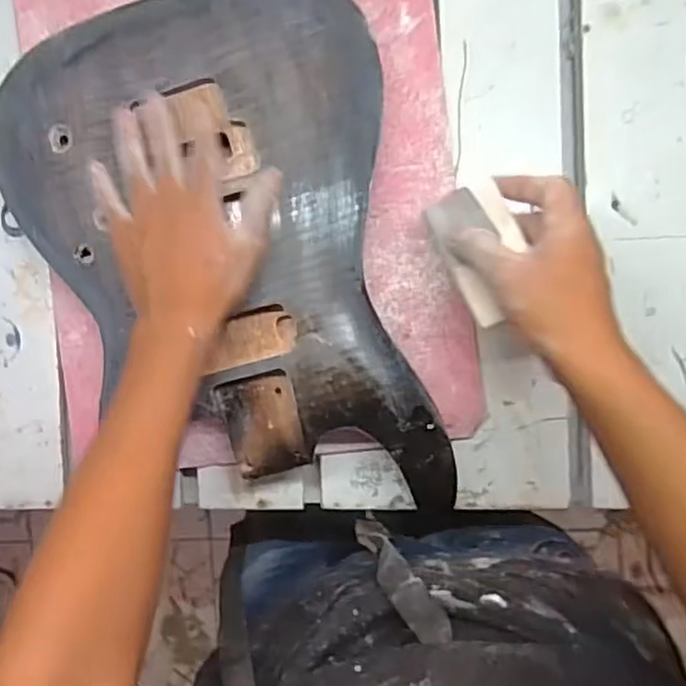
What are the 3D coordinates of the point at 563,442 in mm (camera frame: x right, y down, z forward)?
(166, 78, 554)

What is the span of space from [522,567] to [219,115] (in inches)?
15.83

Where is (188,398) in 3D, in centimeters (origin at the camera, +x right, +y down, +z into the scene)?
(-10.0, 3.5, 40.8)

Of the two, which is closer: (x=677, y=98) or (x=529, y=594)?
(x=529, y=594)

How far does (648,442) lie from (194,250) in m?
0.297

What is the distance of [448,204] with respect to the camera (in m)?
0.483

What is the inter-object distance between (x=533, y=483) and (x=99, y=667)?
0.368 metres

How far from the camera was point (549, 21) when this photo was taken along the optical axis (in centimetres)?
54.7

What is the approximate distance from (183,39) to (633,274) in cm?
38.6

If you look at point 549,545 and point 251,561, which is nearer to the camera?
point 549,545

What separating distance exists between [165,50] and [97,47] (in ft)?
0.174

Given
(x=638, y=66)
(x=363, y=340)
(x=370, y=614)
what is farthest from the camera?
(x=638, y=66)

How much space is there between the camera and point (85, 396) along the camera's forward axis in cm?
51.9

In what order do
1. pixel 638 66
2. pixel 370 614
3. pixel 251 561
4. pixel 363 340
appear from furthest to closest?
pixel 251 561, pixel 638 66, pixel 363 340, pixel 370 614

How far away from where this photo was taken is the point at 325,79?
0.488 metres

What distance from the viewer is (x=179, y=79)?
0.478 meters

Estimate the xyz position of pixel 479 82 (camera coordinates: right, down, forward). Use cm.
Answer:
(10.1, -20.3, 54.4)

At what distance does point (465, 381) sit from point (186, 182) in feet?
0.866

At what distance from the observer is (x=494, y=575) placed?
487mm

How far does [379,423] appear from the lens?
49.4 cm

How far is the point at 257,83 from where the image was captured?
483mm

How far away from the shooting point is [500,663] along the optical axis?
0.349 metres
